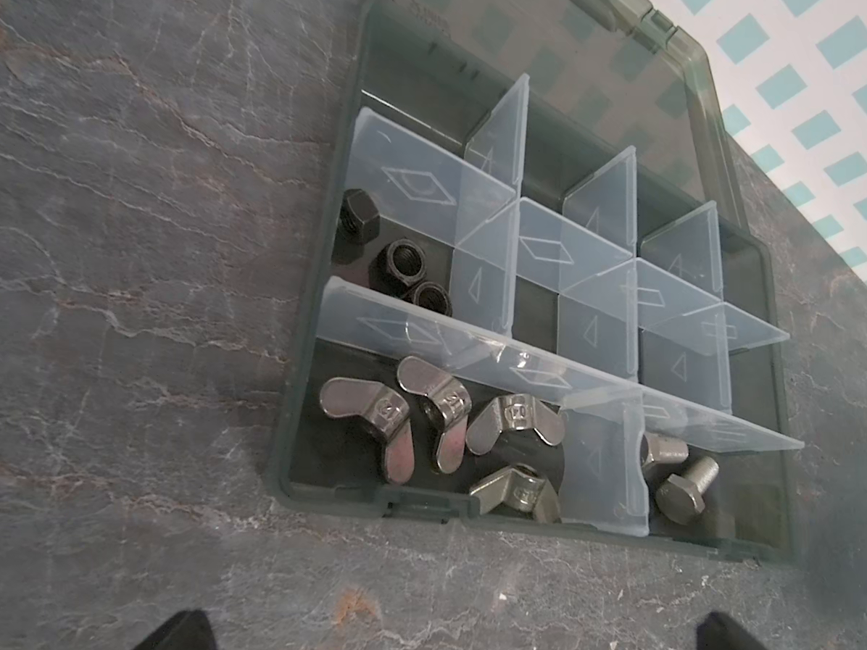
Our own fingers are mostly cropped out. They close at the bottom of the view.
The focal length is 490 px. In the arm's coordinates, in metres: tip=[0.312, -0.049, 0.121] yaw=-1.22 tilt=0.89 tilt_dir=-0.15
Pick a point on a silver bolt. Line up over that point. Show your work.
Silver bolt: pixel (682, 490)
Where the gripper would land: (293, 581)
Error right in the picture ≈ 0.210 m
Error up in the picture ≈ 0.035 m
Picture right, in the arm's axes = (cos(yaw), sin(yaw)) = (cos(-1.22), sin(-1.22)) = (0.344, -0.939)
Picture up, in the arm's axes = (-sin(yaw), cos(yaw)) = (0.939, 0.344)
Move = error right * picture right + error up * picture up = 0.210 * (0.344, -0.939) + 0.035 * (0.939, 0.344) = (0.105, -0.185) m
Target = tip + move = (0.312, -0.049) + (0.105, -0.185) = (0.417, -0.234) m
Length of the move = sqrt(0.105^2 + (-0.185)^2) = 0.213 m
Lined up to begin with (within 0.02 m)? 0.213 >= 0.02, so no
